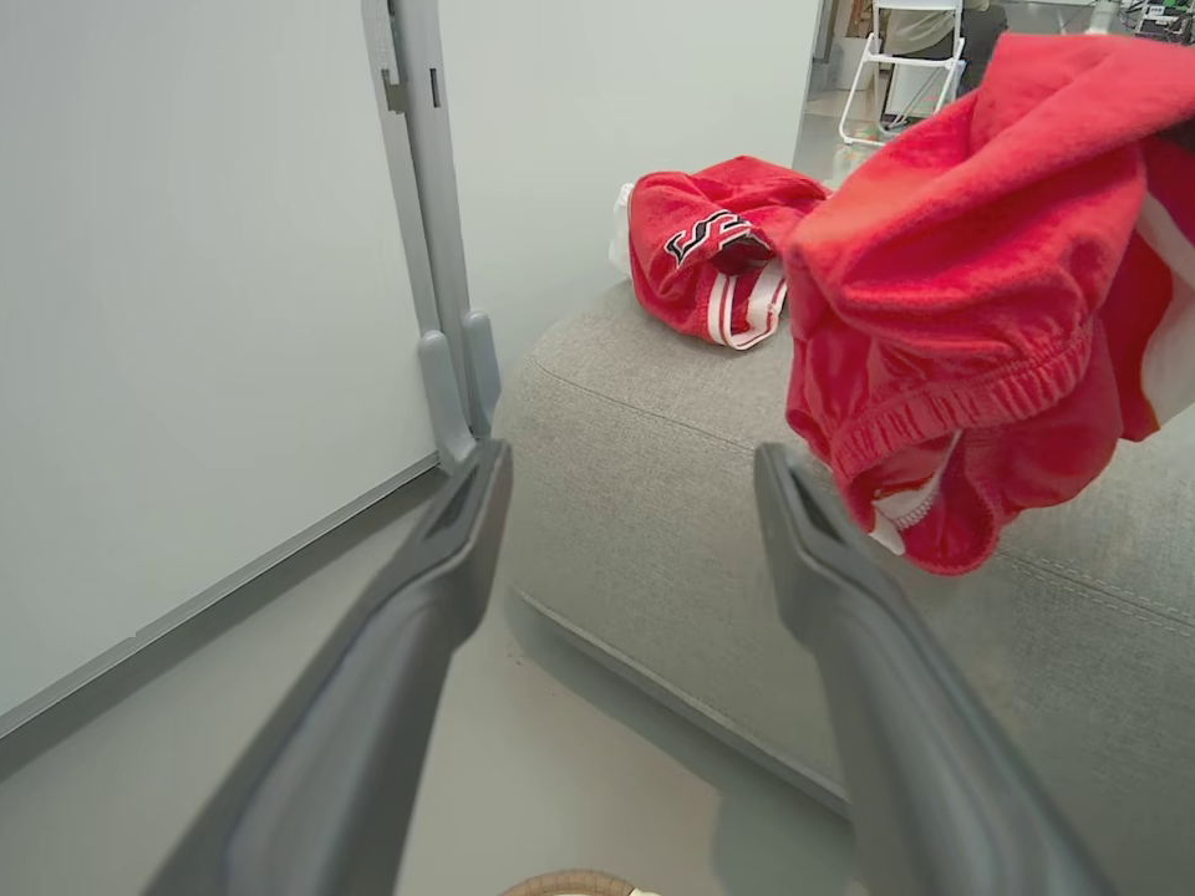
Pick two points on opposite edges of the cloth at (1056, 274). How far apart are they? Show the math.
Real size ~ 12.6 cm
Endpoints: (920, 123), (1178, 410)
Apparent size = sqrt((1178 - 920)**2 + (410 - 123)**2) = 386 px
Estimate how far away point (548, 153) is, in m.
0.75
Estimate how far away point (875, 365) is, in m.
0.19
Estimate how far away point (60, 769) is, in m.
0.51
